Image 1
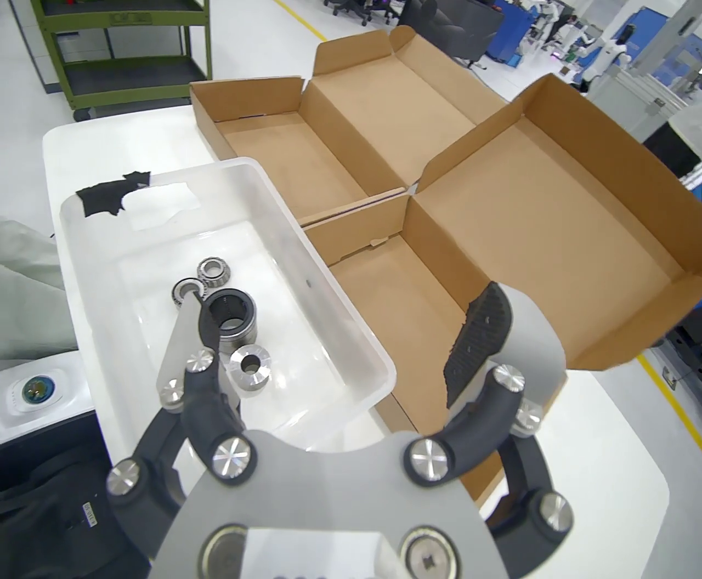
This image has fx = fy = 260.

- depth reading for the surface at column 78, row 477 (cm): 42.3
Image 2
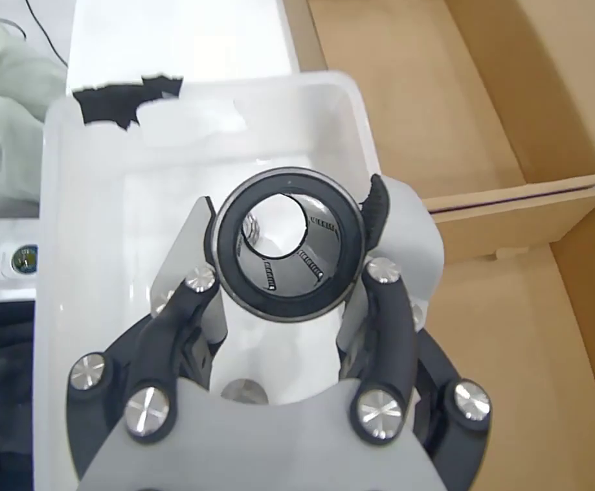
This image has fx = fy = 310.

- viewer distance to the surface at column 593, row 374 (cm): 27.4
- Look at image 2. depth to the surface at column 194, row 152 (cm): 24.7
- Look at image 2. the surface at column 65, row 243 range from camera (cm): 17.1
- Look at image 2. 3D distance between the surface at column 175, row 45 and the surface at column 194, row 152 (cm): 13.8
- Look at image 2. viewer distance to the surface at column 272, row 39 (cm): 29.7
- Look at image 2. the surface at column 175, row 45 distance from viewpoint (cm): 28.2
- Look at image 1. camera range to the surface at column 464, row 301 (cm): 38.0
